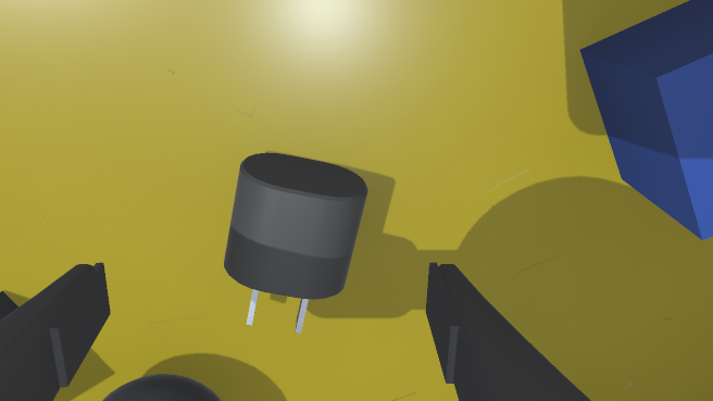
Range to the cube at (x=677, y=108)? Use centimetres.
about 11.7 cm
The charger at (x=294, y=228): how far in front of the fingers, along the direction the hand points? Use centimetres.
about 2.2 cm
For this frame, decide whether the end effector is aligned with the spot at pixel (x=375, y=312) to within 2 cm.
nope
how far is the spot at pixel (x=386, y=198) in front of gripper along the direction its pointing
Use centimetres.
about 4.7 cm
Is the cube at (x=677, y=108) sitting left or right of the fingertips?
right
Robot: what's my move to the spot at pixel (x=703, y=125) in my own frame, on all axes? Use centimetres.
8.5 cm right, then 2.9 cm up, then 0.9 cm forward
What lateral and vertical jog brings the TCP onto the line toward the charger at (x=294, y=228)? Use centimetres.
0.4 cm right, then 0.2 cm up
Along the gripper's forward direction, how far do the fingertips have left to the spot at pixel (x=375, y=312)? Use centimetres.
about 4.7 cm
